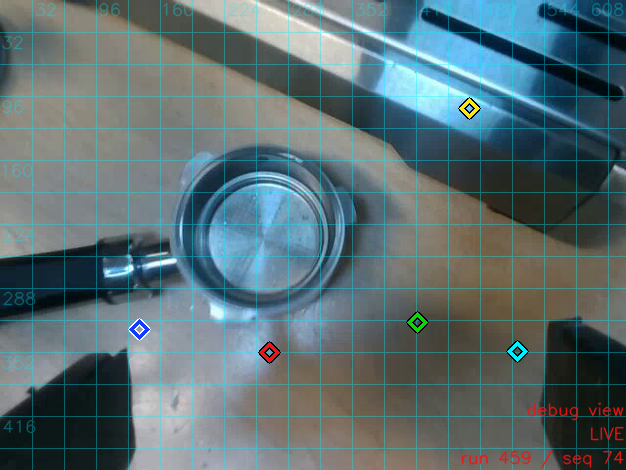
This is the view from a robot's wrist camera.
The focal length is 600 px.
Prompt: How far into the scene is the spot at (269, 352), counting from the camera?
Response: Around 23.7 cm.

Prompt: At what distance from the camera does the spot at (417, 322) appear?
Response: Around 23.5 cm.

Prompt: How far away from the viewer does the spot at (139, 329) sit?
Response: Around 24.0 cm.

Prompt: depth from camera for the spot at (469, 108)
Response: Around 18.7 cm.

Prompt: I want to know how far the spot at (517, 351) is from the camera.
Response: Around 23.2 cm.

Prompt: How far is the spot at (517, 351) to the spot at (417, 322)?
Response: Around 4.0 cm.

